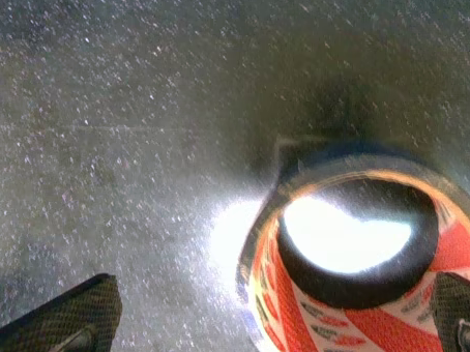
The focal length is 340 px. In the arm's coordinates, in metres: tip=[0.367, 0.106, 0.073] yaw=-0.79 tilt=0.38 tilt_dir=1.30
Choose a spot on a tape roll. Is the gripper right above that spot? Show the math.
Tape roll: pixel (299, 327)
Where the gripper would land: (305, 214)
Offset right in the picture ≈ 0.003 m
Offset up in the picture ≈ -0.044 m
Picture right, in the arm's axes = (cos(yaw), sin(yaw)) = (cos(-0.79), sin(-0.79)) = (0.704, -0.710)
Picture up, in the arm's axes = (-sin(yaw), cos(yaw)) = (0.710, 0.704)
Move = offset right × picture right + offset up × picture up = 0.003 × (0.704, -0.710) + (-0.044) × (0.710, 0.704) = (-0.029, -0.033) m
Target = tip + move = (0.367, 0.106) + (-0.029, -0.033) = (0.338, 0.073) m
Length of the move = √((-0.029)² + (-0.033)²) = 0.044 m
Lined up (within 0.02 m)? 0.044 ≥ 0.02, so no
